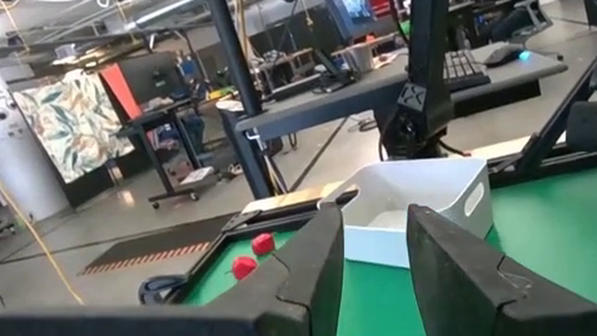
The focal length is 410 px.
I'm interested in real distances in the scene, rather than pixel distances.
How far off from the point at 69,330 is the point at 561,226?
50.7 cm

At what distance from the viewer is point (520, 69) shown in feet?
2.85

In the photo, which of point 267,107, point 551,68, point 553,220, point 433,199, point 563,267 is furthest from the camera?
point 267,107

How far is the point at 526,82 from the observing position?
2.731 ft

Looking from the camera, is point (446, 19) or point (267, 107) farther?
point (267, 107)

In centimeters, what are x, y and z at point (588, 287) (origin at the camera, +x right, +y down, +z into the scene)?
(26.0, 10.8, 34.1)

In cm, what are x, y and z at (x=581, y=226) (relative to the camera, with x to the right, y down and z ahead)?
(31.1, 6.5, 41.8)

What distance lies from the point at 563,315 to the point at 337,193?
560mm

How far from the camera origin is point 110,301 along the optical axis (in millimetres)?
2822

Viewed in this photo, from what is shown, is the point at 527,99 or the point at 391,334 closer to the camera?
the point at 391,334

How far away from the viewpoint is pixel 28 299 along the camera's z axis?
337.7cm

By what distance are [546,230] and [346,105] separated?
1.932 feet

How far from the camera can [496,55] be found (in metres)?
1.00

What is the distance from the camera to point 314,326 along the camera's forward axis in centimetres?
6.5

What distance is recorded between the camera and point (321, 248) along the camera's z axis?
0.08 m

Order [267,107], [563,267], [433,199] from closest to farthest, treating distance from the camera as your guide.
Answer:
[563,267]
[433,199]
[267,107]

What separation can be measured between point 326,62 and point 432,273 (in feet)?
3.44

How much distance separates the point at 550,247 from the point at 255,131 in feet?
2.59

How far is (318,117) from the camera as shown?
996 mm

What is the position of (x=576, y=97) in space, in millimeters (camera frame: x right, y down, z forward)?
(361, -92, 488)

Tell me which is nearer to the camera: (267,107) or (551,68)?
(551,68)

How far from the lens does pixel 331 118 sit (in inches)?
38.76

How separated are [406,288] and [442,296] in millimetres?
389
